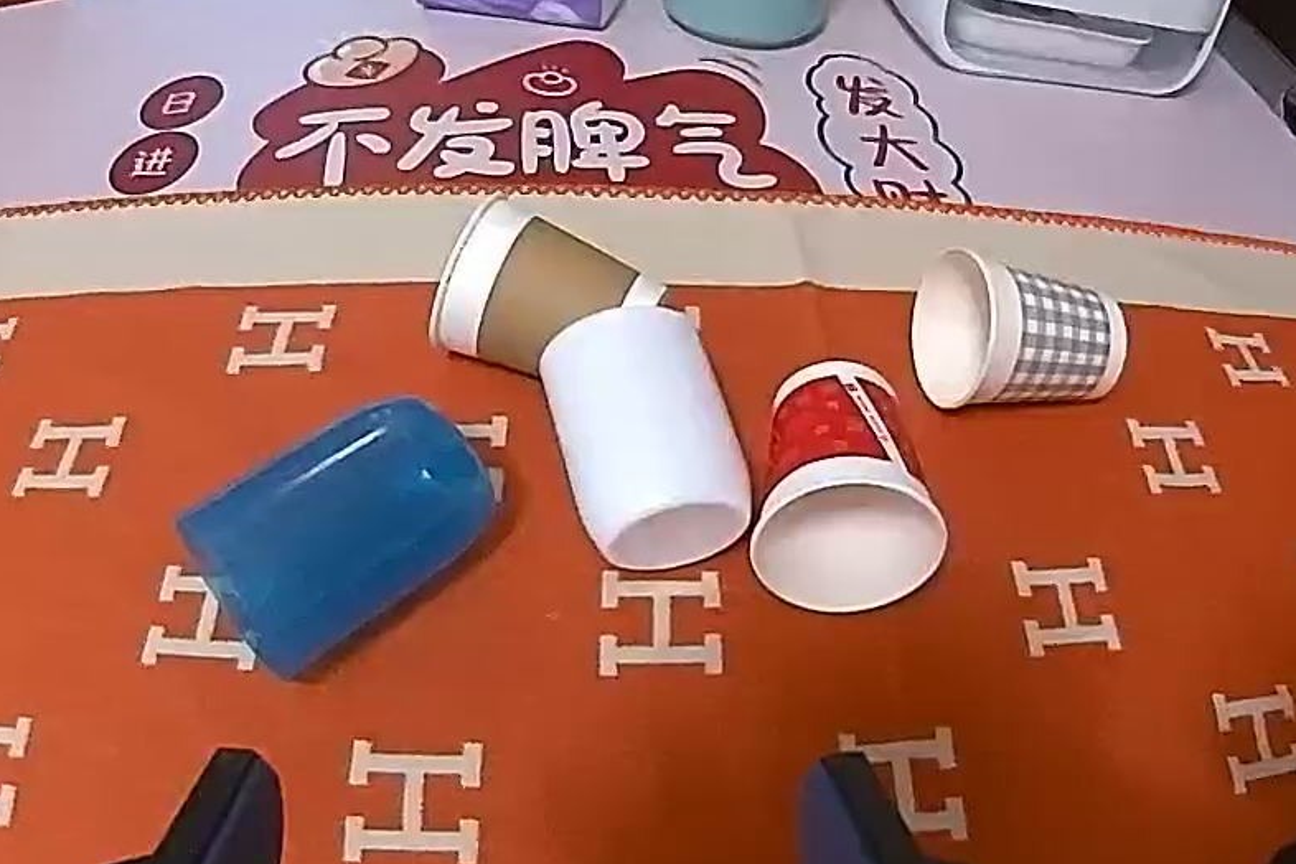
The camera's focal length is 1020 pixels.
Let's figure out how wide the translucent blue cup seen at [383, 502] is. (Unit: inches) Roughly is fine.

Roughly 3 inches.

